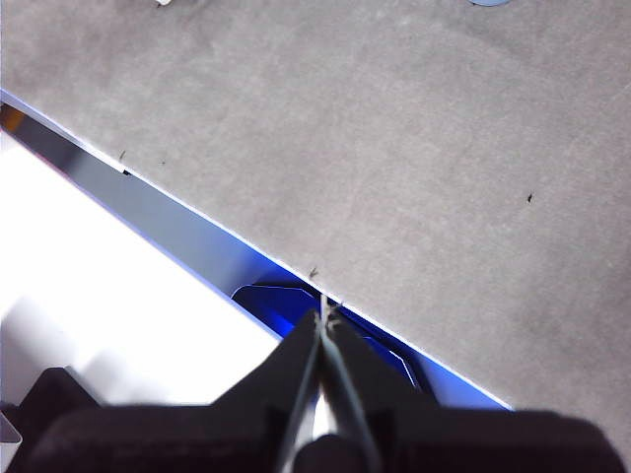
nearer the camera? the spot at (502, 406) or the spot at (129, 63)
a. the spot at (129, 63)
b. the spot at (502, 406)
b.

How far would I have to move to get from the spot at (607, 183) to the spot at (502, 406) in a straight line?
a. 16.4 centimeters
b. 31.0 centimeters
a.

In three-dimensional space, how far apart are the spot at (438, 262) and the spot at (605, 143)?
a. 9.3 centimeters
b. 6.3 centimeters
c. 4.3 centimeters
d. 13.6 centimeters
d.

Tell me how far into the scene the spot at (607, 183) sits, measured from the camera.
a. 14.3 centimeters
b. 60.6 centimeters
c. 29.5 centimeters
c.

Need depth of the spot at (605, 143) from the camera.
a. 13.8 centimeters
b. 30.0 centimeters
b.

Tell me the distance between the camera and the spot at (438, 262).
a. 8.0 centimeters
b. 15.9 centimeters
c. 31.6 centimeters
c.

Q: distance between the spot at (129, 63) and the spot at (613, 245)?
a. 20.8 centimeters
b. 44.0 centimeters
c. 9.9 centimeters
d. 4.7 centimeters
b.

